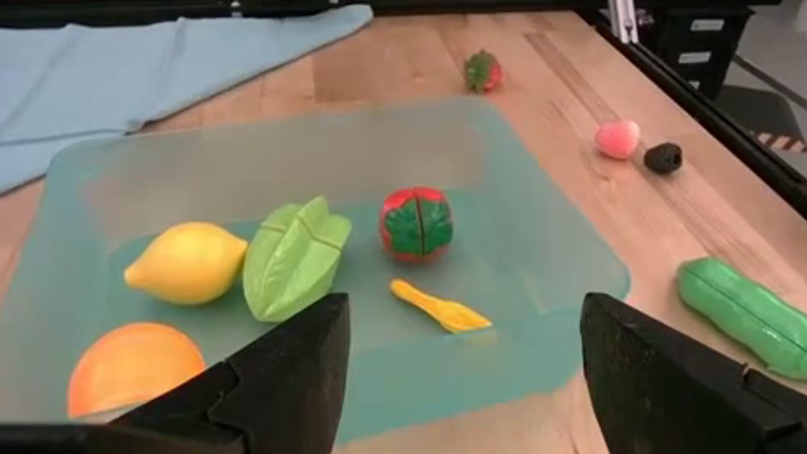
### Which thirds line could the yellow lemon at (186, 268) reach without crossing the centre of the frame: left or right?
left

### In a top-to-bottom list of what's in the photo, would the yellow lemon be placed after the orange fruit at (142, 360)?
no

